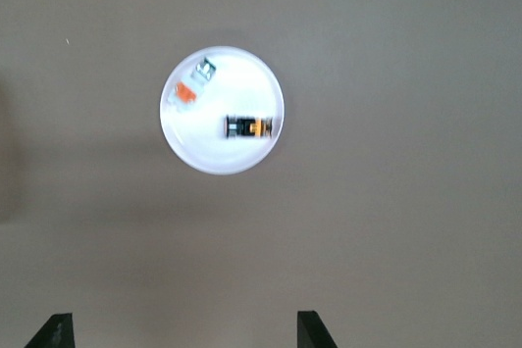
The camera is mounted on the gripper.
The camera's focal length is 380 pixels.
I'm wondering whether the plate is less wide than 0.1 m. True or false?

false

